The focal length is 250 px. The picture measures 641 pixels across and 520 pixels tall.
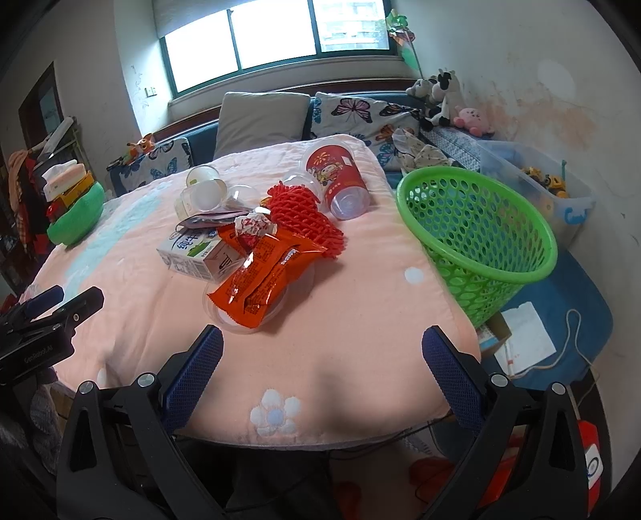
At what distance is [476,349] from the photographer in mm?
178

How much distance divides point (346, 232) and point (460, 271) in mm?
151

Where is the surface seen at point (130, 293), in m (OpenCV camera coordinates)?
(-0.286, 0.052, 0.285)

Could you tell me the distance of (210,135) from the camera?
1226 mm

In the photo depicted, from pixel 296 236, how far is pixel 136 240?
0.392 meters

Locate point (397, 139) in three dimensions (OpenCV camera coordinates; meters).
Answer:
(0.368, -0.586, 1.081)

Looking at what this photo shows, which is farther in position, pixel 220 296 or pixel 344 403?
pixel 220 296

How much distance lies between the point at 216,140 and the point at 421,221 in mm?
1305

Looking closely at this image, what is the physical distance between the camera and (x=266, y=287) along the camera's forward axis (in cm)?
21.6

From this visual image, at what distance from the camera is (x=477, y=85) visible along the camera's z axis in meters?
0.844

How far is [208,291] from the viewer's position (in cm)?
26.7

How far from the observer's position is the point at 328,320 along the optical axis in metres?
0.221

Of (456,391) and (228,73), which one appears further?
(228,73)

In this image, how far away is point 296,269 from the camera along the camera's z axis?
0.738ft

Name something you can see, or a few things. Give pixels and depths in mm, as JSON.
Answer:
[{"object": "orange wrapper", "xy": [261, 280], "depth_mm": 224}, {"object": "green basket", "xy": [477, 240], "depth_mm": 438}]

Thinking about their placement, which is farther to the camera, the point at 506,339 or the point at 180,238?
the point at 506,339

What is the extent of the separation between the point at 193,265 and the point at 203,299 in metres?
0.043

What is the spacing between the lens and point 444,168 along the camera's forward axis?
388 mm
